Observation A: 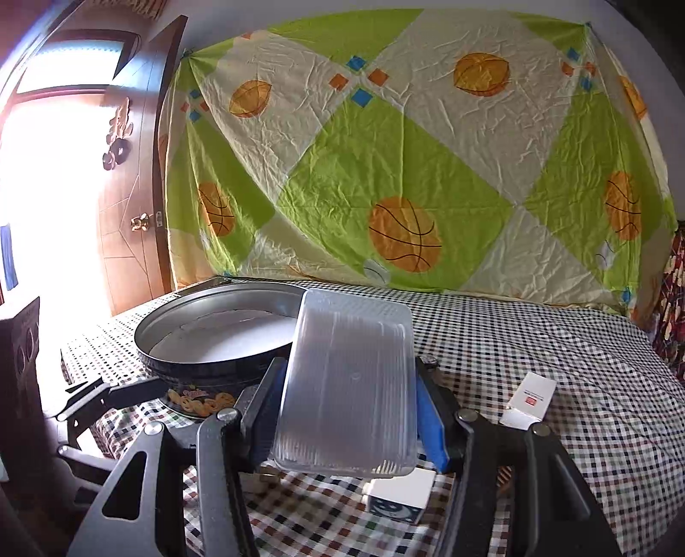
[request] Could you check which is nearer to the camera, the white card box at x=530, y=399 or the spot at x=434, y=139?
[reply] The white card box at x=530, y=399
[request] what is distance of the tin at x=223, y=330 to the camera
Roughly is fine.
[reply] 40 centimetres
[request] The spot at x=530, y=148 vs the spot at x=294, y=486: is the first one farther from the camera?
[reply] Yes
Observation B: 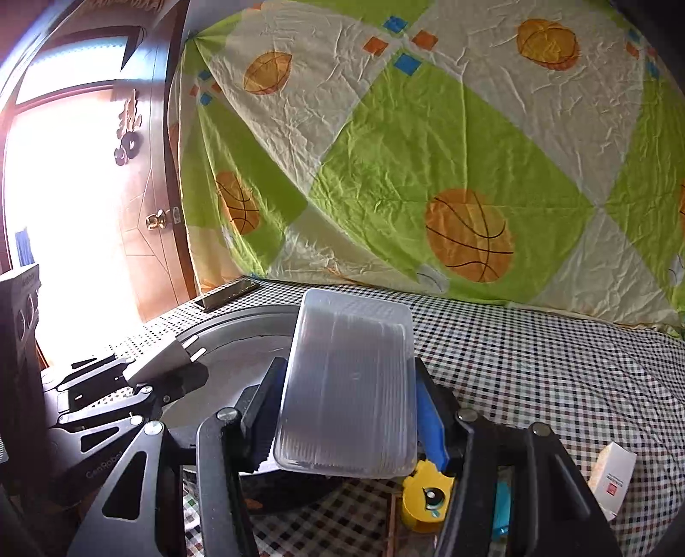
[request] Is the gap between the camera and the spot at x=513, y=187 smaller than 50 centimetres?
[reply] Yes
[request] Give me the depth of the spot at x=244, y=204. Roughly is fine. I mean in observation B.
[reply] 56 centimetres
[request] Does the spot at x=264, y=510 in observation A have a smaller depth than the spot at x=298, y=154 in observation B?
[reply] Yes
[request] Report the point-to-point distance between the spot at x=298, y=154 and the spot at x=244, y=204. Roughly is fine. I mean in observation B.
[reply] 19 centimetres
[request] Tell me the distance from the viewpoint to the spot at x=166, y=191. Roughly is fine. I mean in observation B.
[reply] 63 centimetres
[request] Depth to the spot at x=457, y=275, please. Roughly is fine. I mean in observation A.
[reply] 52 centimetres
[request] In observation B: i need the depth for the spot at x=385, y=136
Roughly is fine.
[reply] 37 centimetres
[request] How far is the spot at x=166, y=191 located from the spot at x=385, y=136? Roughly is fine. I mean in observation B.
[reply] 67 centimetres
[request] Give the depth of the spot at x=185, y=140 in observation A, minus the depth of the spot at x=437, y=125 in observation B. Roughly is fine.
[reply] 27 centimetres
